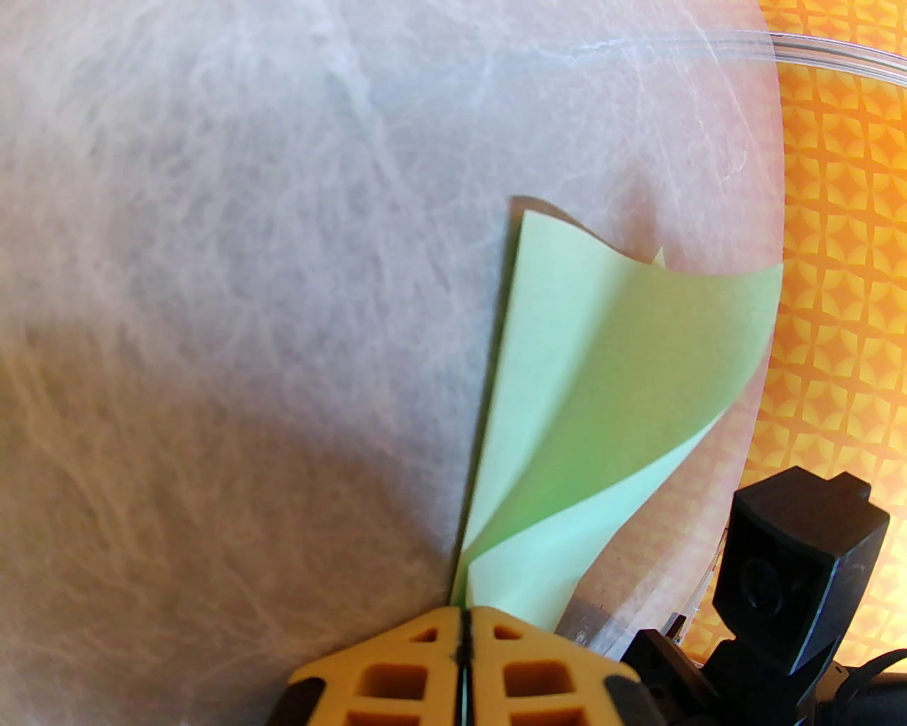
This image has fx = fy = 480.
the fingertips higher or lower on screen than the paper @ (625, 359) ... Lower.
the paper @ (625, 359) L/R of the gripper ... Right.
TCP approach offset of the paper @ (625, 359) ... 3.0 cm.
